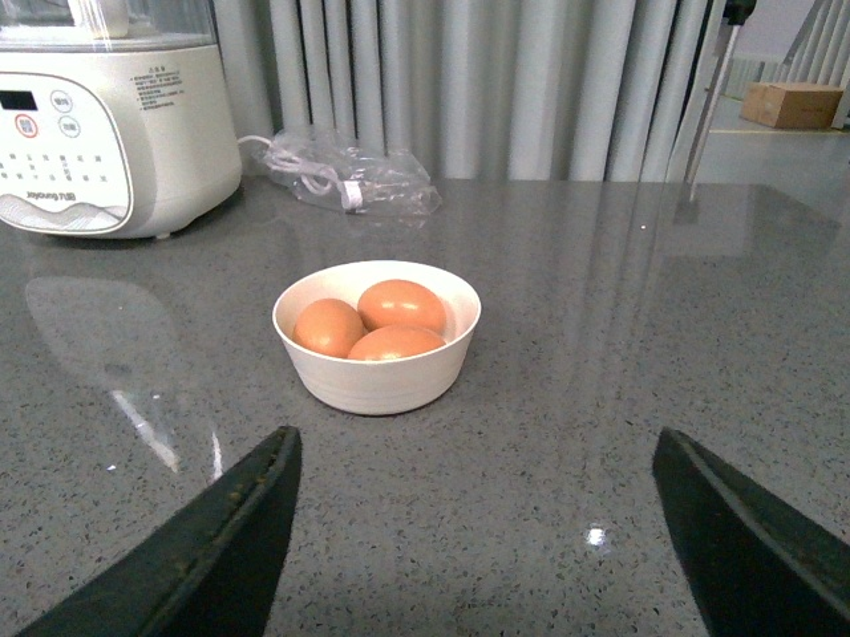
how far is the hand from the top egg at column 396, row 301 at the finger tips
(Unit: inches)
9.0

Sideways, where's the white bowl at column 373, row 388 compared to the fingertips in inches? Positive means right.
-1.4

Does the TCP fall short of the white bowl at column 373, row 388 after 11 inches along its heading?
no

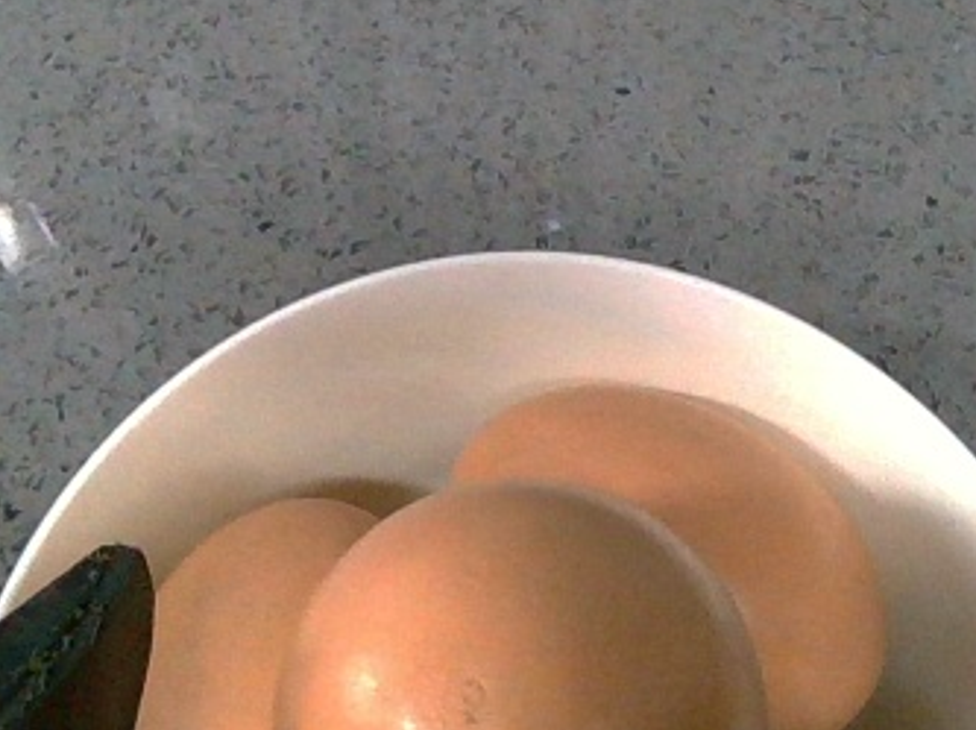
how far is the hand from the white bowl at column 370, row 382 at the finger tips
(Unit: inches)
2.1

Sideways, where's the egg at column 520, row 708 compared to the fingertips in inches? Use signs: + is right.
-0.3

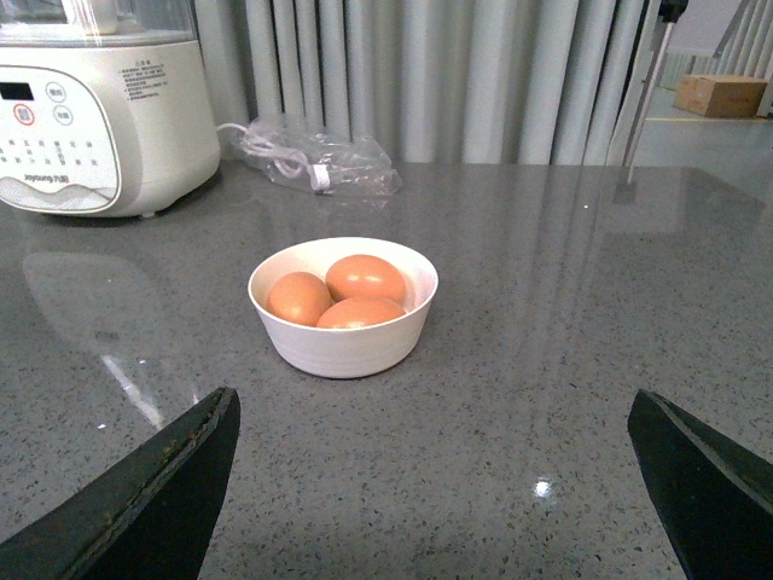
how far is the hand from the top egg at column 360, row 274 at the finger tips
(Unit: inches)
9.0

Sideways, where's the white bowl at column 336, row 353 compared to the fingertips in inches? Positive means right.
-1.4

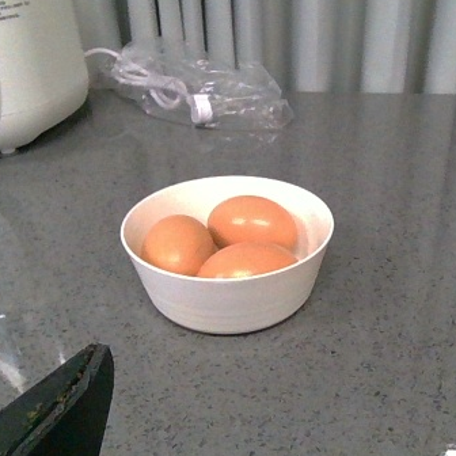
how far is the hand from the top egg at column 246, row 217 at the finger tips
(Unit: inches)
9.0

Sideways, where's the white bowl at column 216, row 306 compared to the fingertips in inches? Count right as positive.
-1.6

